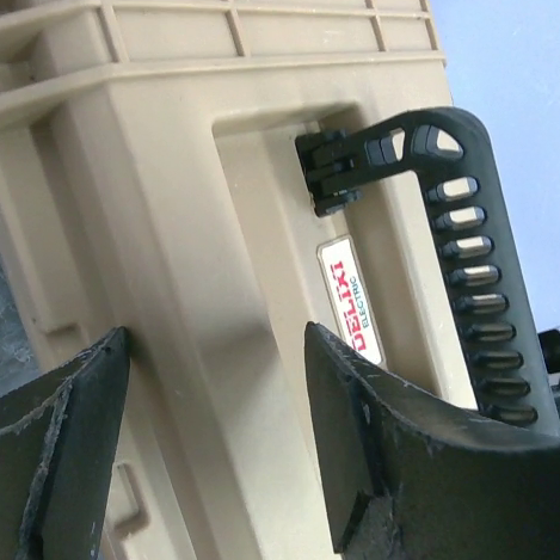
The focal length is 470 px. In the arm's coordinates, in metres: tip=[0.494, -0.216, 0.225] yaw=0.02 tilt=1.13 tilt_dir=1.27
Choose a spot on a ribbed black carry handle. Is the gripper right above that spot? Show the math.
Ribbed black carry handle: at (454, 251)
Going straight down, the gripper lands at: (215, 336)
Offset right in the image ≈ 0.076 m
Offset up in the image ≈ 0.030 m
Image right, in the arm's axes = (cos(yaw), sin(yaw)) = (cos(0.02), sin(0.02)) = (1.000, 0.020)
Image up, in the arm's axes = (-sin(yaw), cos(yaw)) = (-0.020, 1.000)
Move = offset right * image right + offset up * image up = 0.076 * (1.000, 0.020) + 0.030 * (-0.020, 1.000) = (0.075, 0.032) m
New position = tip + move = (0.494, -0.216) + (0.075, 0.032) = (0.569, -0.184) m
Distance to move = sqrt(0.075^2 + 0.032^2) = 0.082 m
Lined up (within 0.02 m)? 0.082 >= 0.02, so no
